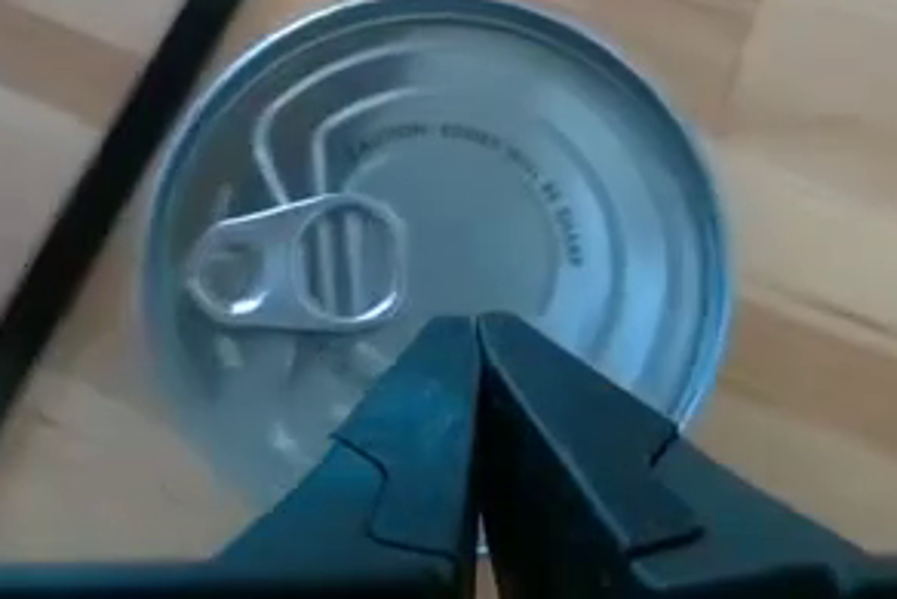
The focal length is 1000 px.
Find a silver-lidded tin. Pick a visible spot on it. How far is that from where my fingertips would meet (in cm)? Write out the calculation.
Where the fingertips would meet: pixel (487, 353), depth ≈ 10.9 cm
Silver-lidded tin: pixel (428, 167), depth ≈ 15.2 cm
Forward = object depth - fingertip depth = 15.2 - 10.9 = 4.3 cm
Right of the fingertips ≈ -0.5 cm
Down from the fingertips ≈ -2.1 cm
Distance = sqrt(forward^2 + right^2 + down^2) = sqrt(4.3^2 + (-0.5)^2 + (-2.1)^2) = 4.8 cm
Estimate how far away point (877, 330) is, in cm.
17.5
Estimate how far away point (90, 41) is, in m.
0.201
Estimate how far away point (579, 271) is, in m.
0.147
